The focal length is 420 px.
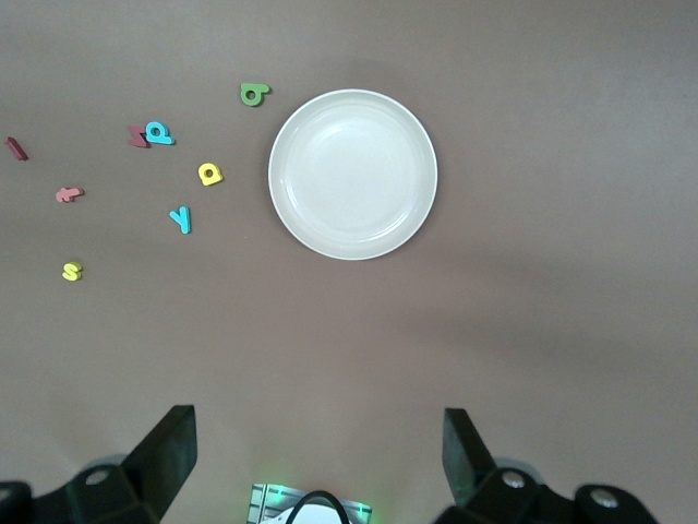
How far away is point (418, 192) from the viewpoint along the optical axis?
1.667 ft

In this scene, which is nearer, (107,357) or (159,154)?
(159,154)

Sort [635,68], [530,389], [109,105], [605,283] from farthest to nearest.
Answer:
1. [530,389]
2. [605,283]
3. [109,105]
4. [635,68]

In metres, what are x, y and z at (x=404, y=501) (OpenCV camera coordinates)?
(0.084, 0.380, 0.670)

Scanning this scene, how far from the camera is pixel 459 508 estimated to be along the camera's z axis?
8.8 centimetres

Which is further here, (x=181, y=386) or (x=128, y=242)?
(x=181, y=386)

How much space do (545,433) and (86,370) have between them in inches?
27.14

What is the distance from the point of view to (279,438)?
64.5cm

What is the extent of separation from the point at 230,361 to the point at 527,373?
1.381ft

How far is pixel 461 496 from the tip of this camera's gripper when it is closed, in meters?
0.060

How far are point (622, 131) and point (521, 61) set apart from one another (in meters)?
0.144

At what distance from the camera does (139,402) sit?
64.1 cm

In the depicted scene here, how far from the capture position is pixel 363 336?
58.4 centimetres

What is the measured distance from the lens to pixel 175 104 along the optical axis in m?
0.505

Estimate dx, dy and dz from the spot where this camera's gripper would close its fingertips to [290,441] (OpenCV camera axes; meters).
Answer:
(-0.083, 0.213, 0.482)

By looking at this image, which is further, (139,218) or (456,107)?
(139,218)

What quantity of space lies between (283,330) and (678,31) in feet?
1.906

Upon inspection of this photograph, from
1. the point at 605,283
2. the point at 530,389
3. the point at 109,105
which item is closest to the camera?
the point at 109,105

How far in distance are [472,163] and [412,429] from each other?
39.0 cm

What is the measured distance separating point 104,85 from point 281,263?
30.2cm

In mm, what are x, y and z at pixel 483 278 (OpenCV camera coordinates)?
(172, 20, 549)

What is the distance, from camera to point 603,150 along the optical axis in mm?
493

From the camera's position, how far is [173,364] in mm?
616

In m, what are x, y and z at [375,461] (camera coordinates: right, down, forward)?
(0.037, 0.304, 0.648)

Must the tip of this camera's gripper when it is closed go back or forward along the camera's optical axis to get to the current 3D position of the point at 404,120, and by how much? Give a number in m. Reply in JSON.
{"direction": "forward", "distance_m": 0.315}

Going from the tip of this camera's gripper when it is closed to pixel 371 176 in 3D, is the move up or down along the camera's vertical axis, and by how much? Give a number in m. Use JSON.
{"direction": "up", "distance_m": 0.166}

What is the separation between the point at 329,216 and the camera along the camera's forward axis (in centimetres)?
53.1
